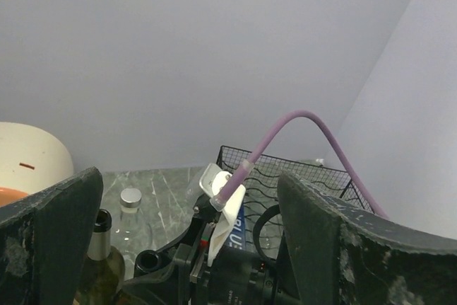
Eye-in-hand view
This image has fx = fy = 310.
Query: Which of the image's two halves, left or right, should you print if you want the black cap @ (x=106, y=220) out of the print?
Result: Right.
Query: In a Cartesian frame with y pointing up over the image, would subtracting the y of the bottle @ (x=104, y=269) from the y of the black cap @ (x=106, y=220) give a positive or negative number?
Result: Positive.
